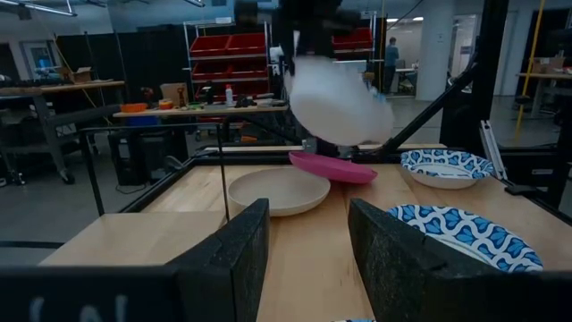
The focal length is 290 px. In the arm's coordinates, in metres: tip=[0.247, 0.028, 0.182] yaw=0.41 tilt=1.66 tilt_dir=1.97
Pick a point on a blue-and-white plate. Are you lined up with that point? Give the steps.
Blue-and-white plate: pixel (459, 228)
Spot straight below the gripper: below the picture
Error right in the picture ≈ 0.227 m
Error up in the picture ≈ 0.266 m
Picture right, in the arm's axes = (cos(yaw), sin(yaw)) = (cos(0.41), sin(0.41)) = (0.917, 0.399)
Picture up, in the arm's axes = (-sin(yaw), cos(yaw)) = (-0.399, 0.917)
Move = error right · picture right + error up · picture up = 0.227 · (0.917, 0.399) + 0.266 · (-0.399, 0.917) = (0.102, 0.334) m
Goal = tip + move = (0.247, 0.028) + (0.102, 0.334) = (0.349, 0.362) m
Distance to move = √(0.102² + 0.334²) = 0.349 m
Lined up (within 0.02 m)? 0.349 ≥ 0.02, so no
